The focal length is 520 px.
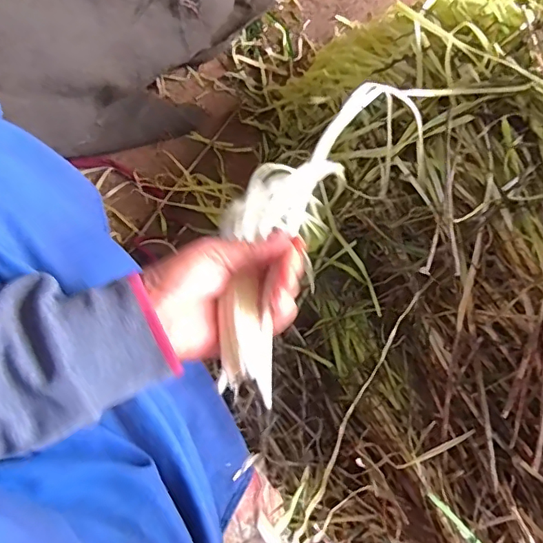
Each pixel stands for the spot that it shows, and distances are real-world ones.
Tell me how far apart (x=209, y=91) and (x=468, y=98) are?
47.8 cm

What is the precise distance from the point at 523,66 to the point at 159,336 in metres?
0.43

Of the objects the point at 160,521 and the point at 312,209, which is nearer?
the point at 160,521

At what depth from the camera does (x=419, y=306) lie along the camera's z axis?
1.851 ft

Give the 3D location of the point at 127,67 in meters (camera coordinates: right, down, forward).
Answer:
(-0.205, -0.290, 0.745)

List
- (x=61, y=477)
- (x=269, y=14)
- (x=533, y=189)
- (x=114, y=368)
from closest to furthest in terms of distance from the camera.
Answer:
(x=114, y=368) → (x=61, y=477) → (x=533, y=189) → (x=269, y=14)

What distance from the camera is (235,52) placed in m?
0.89

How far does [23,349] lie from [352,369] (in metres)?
0.40

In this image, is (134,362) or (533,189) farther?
(533,189)

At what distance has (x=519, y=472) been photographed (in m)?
0.54

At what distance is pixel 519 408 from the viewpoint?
0.52m

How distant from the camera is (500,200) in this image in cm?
48.6

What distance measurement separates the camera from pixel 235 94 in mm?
873

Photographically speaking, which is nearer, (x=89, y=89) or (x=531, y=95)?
(x=531, y=95)

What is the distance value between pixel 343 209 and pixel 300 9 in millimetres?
501

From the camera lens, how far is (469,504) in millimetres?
567

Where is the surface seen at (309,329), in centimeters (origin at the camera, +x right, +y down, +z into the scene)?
(4.8, 7.3, 66.1)

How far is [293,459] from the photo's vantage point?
0.67 metres

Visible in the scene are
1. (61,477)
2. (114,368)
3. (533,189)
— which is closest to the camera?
(114,368)

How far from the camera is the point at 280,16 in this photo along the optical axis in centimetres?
91.6

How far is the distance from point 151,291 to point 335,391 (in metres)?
0.36

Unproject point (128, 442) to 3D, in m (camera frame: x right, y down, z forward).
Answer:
(-0.115, 0.138, 0.420)

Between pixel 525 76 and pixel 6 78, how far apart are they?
55.4 cm
